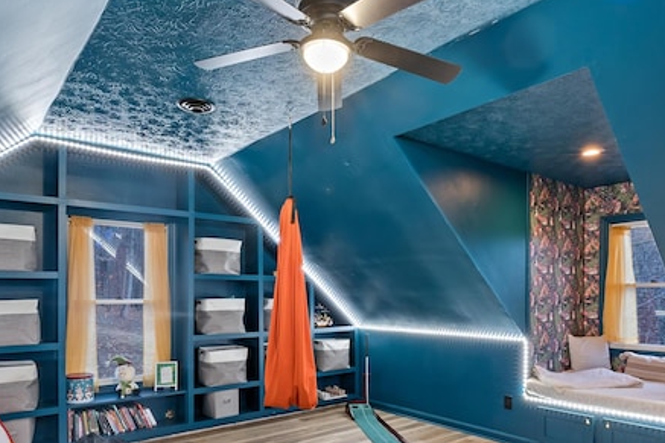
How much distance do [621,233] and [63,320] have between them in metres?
5.21

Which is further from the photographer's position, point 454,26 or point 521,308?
point 521,308

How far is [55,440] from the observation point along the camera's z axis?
401 centimetres

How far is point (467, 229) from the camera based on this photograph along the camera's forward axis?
407 centimetres

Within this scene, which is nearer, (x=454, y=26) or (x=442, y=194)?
(x=454, y=26)

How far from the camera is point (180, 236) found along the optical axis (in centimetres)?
489

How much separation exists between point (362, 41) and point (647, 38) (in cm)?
127

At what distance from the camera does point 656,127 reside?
260 cm

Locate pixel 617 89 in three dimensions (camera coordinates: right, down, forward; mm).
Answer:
(1407, -649, 2566)

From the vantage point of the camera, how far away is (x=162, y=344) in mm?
4729

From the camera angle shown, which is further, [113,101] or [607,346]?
[607,346]

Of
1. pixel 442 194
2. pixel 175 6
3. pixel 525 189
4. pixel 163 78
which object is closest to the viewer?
pixel 175 6

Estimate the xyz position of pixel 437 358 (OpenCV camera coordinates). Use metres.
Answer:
(1.06, 1.38, 5.03)

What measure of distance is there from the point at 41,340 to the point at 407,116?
3.41 m

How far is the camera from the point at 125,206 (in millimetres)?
4468

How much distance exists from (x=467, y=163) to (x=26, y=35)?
3.08 meters

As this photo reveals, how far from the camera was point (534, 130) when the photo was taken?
3.51 metres

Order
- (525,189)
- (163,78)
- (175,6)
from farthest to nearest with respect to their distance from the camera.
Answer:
(525,189)
(163,78)
(175,6)

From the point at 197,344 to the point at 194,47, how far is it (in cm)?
303

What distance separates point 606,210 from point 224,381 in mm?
4150

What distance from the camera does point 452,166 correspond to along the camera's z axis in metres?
3.99

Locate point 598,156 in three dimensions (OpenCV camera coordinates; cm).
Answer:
(213, -52, 412)

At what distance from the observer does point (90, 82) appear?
10.4 feet
